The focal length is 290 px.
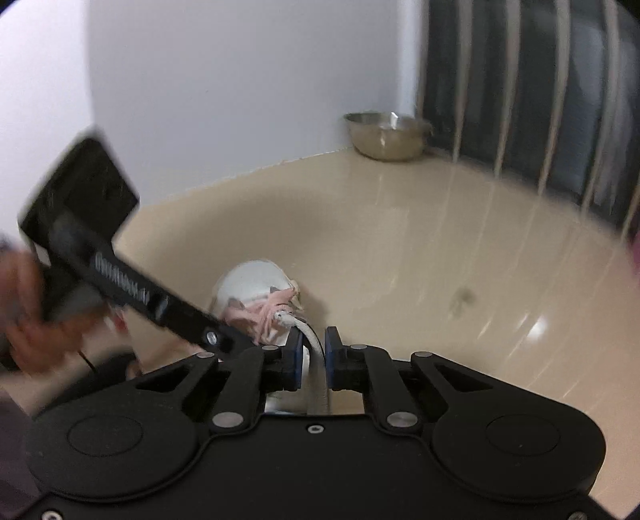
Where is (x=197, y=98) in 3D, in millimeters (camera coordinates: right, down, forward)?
(-220, -307, 466)

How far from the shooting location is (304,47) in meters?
0.55

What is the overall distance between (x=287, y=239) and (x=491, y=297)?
284 millimetres

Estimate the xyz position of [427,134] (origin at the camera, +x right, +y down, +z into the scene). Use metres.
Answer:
(0.275, -0.311, 0.644)

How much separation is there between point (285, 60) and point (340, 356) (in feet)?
2.13

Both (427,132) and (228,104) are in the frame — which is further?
(427,132)

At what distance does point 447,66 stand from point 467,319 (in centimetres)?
73.3

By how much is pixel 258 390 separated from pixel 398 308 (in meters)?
0.26

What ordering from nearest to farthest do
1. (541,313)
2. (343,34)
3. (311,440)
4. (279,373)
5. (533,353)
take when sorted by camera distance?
1. (311,440)
2. (279,373)
3. (533,353)
4. (541,313)
5. (343,34)

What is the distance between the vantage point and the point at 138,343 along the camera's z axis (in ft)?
0.88

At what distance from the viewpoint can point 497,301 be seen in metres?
0.30

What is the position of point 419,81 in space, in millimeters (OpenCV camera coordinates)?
(305, -529, 717)

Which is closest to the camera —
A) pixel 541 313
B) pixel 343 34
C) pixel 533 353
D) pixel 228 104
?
pixel 533 353

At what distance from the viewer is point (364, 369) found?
0.09m

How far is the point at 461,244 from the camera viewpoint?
405 mm

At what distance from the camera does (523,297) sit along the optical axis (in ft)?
1.00

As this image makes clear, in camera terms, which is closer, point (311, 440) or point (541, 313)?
point (311, 440)

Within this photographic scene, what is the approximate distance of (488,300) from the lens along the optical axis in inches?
12.13

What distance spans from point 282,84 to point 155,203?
368mm

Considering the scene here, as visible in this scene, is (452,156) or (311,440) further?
(452,156)

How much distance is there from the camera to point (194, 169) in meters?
0.54

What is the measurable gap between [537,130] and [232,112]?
71.5cm

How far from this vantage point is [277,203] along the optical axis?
0.52 meters
